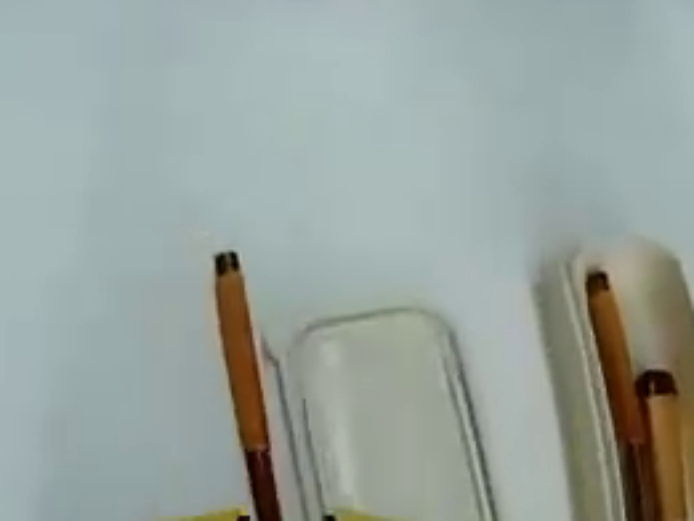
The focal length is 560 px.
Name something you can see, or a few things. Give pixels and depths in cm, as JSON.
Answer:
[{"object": "white table", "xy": [35, 176], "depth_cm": 17.7}, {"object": "thin brown chopstick", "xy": [248, 442], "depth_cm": 15.2}]

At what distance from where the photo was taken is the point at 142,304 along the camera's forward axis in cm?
16.6

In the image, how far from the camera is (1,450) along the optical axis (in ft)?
0.454

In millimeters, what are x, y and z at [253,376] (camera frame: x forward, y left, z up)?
(161, 27, -34)

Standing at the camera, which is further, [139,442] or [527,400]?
[527,400]

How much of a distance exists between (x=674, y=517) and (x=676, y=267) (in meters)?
0.088

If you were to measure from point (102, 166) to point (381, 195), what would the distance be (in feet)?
0.325

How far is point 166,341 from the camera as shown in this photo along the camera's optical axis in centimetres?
16.2

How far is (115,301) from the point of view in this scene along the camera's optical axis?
0.164 meters

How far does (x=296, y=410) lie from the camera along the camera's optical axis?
0.159 m

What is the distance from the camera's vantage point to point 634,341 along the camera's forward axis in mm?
181

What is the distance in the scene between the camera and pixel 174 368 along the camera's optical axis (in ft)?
0.523

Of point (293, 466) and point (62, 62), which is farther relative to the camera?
point (62, 62)

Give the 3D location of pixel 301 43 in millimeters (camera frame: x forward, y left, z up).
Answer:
(221, 17, 90)

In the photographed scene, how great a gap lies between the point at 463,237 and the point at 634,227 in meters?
0.079

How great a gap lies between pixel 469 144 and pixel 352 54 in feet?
0.201

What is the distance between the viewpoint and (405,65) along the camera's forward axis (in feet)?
0.738

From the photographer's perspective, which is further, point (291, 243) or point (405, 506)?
point (291, 243)
